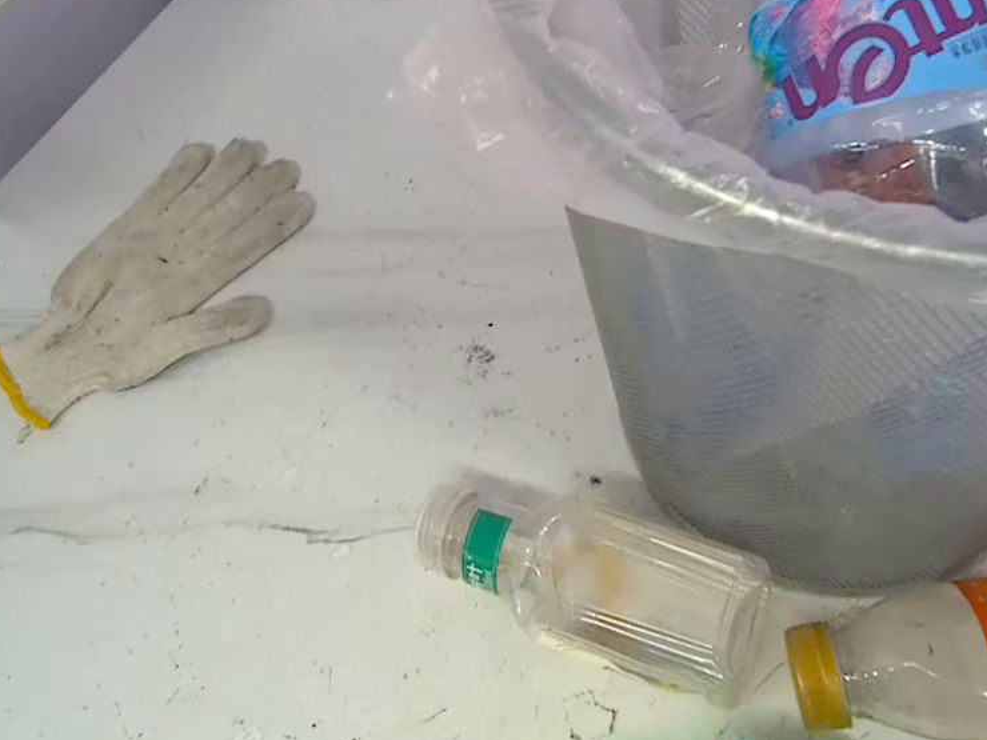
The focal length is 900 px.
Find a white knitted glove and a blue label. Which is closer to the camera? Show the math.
White knitted glove: at (222, 206), depth ≈ 60.6 cm
Blue label: at (915, 27), depth ≈ 28.8 cm
Compare the depths: 28.8 < 60.6
Closer to the camera: blue label
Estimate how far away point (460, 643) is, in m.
0.44
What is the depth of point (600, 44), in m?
0.24
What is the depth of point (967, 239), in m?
0.18
